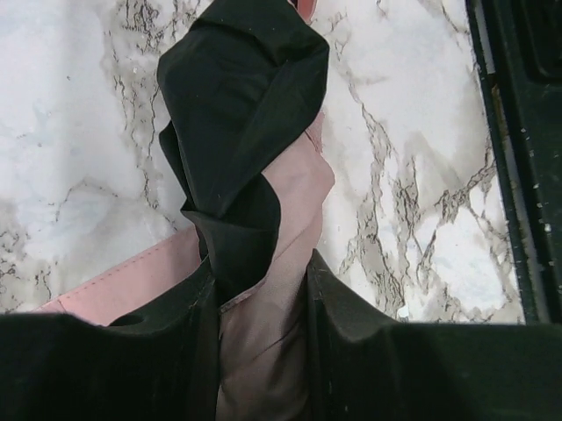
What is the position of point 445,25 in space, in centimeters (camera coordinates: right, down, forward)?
(10.4, -12.1, 21.8)

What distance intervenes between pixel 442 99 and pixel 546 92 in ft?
0.25

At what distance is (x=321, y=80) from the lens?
4.84 inches

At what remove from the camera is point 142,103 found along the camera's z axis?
172 millimetres

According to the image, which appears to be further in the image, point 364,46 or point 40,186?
point 364,46

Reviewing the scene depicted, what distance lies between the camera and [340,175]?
184mm

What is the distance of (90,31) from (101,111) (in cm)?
4.5

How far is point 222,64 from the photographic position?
0.12 metres

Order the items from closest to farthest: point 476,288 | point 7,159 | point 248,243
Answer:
point 248,243
point 7,159
point 476,288

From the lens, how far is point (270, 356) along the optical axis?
0.11 m

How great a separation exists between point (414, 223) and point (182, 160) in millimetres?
127

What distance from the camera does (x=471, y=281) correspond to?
0.612ft

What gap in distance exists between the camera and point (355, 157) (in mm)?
188

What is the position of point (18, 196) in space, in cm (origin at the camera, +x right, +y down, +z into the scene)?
(-12.0, -0.8, 15.4)

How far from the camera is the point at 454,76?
211mm

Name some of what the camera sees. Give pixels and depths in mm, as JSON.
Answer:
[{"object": "umbrella", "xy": [294, 197], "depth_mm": 114}]

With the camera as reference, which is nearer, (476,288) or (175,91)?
(175,91)

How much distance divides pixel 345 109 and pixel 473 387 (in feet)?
0.59
